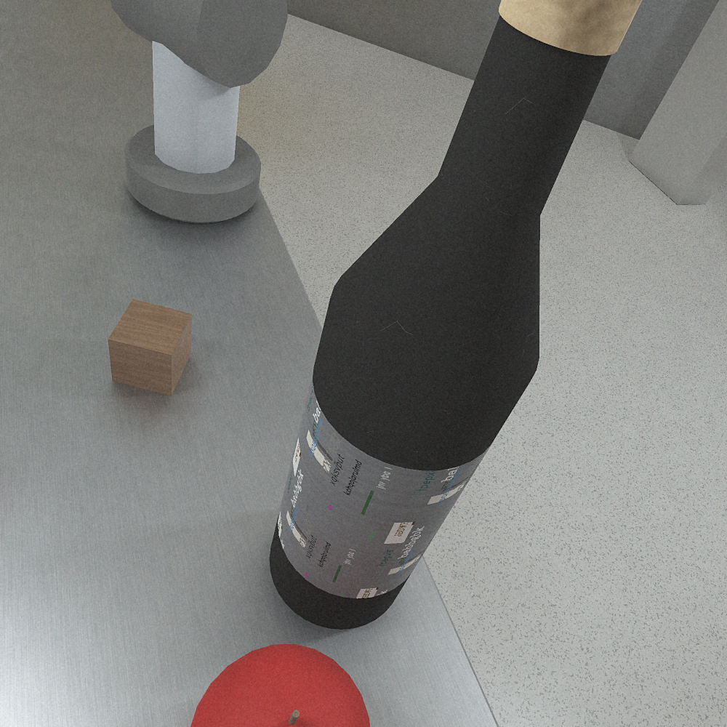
In terms of distance to the camera, which is greater: the cube @ [150, 347] or pixel [445, 365]? Tell me briefly.
Answer:
the cube @ [150, 347]
Guess how far the bottle @ [437, 324] is from the lens. Answer in a sentence.
Answer:
It's roughly 18.4 cm from the lens.
So how far away from us is pixel [135, 171] in this picture? Tell me briefly.
Answer:
About 50.8 cm.
Depth order question: does pixel [264, 723] come after pixel [592, 182] going away from the camera?
Answer:
Nope
